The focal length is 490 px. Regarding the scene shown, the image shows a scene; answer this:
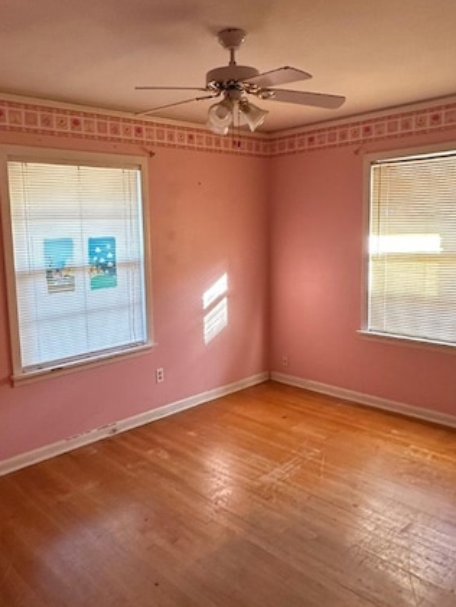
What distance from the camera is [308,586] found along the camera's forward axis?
2.25 m

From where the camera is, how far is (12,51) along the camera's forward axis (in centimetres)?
236

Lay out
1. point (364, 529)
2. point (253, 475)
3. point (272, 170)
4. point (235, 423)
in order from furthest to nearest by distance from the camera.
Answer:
point (272, 170) → point (235, 423) → point (253, 475) → point (364, 529)

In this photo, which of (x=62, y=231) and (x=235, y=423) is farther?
(x=235, y=423)

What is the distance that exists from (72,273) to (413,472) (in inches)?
104

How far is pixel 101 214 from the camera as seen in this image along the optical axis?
3568 millimetres

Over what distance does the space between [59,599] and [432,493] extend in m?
2.13

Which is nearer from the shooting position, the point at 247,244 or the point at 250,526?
the point at 250,526

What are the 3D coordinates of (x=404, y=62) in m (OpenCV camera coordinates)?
(0.99, -1.38, 2.85)

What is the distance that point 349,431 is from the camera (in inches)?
153

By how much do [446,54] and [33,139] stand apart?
2.55 metres

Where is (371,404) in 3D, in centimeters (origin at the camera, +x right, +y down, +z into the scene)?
(122, 87, 442)

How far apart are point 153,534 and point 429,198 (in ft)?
10.1

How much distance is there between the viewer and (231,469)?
3.30m

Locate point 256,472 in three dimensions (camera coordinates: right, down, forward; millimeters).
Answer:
(164, 1103, 3264)

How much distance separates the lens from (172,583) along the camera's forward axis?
2.24 meters

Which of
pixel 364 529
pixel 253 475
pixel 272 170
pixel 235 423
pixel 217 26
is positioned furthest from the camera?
pixel 272 170

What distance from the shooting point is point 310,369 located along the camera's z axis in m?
4.84

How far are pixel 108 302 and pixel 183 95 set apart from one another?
5.27 feet

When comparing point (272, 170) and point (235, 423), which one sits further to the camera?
point (272, 170)

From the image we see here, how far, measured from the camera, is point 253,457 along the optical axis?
3.47m

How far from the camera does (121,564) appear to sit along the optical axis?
2353 millimetres

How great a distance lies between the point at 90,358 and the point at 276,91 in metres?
2.30
